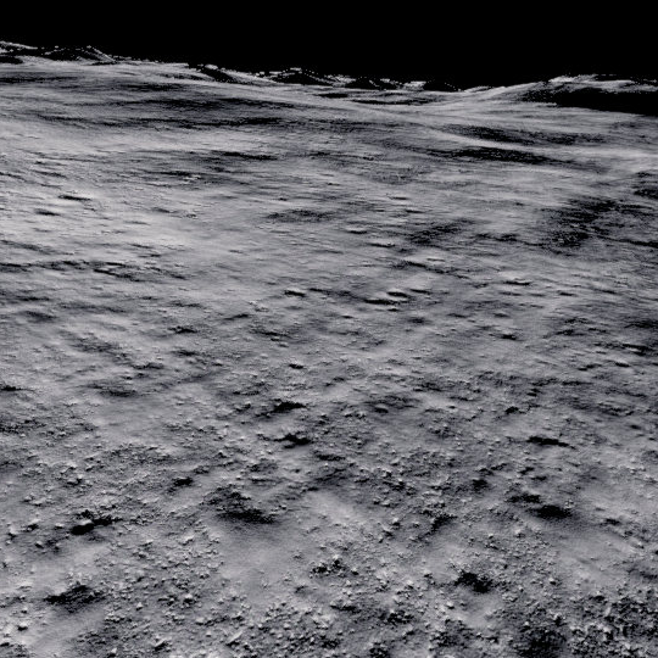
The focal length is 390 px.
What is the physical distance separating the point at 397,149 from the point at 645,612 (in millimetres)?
45693

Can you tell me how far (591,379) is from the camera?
1145 centimetres

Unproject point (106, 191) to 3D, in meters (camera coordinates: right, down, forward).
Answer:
(-12.77, -7.97, 22.94)

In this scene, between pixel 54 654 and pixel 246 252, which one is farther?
pixel 246 252

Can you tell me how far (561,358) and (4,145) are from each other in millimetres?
40260

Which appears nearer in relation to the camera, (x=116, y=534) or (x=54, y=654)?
(x=54, y=654)

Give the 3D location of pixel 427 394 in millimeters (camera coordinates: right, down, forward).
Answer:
(2615, 1702, 10236)

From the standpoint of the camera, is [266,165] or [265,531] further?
[266,165]

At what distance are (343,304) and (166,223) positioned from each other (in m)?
10.9

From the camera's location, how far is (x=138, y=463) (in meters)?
7.50

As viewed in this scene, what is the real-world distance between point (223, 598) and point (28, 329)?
8657mm

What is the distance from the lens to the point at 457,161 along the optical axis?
41.4 meters

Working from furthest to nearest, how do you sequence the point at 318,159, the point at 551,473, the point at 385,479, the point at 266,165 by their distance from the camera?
the point at 318,159 > the point at 266,165 > the point at 551,473 > the point at 385,479

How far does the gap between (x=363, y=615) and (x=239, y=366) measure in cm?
625

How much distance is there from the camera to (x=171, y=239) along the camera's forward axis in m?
17.5

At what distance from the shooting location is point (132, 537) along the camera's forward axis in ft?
20.9

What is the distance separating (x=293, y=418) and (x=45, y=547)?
462cm

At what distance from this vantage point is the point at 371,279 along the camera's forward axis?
52.5ft

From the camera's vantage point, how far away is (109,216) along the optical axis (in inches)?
756

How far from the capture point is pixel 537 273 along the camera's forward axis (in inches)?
706

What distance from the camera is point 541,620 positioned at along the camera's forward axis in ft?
19.9

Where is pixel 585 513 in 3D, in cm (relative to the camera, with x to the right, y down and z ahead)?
(517, 369, 770)

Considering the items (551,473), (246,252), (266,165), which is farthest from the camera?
(266,165)
